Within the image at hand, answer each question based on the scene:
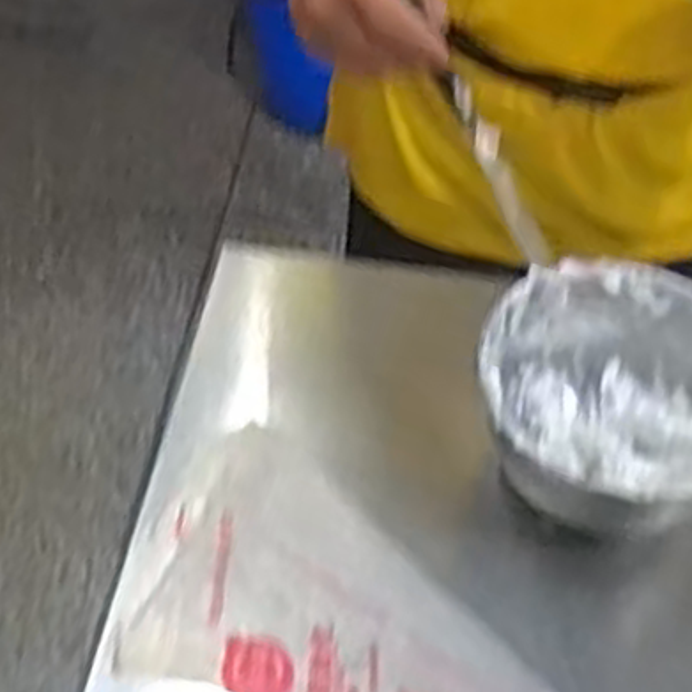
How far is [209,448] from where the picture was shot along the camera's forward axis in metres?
0.95

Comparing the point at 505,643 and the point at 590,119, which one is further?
the point at 590,119

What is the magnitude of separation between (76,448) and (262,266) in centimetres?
80.9

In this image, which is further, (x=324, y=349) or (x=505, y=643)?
(x=324, y=349)

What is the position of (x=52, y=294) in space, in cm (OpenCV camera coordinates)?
(-49.6, -8.8, 199.9)

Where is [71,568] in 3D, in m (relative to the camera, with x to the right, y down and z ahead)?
(-0.386, 0.310, 1.705)

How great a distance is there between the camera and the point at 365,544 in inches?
35.79

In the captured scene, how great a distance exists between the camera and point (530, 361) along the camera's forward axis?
97.7 cm

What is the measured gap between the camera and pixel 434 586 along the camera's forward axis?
0.89 metres

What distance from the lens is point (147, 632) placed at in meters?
0.85

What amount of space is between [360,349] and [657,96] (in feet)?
1.14

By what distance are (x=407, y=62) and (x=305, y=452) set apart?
0.36m

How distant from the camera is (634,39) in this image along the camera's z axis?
0.96 metres

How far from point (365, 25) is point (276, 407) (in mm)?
381

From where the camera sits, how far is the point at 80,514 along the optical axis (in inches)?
69.28

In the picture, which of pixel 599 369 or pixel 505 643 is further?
pixel 599 369

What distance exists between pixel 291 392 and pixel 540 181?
11.36 inches

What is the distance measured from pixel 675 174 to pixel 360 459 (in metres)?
0.39

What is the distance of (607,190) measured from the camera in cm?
106.7

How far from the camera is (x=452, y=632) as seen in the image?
0.87 metres

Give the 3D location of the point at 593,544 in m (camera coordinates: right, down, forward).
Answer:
(0.188, 0.149, 0.929)
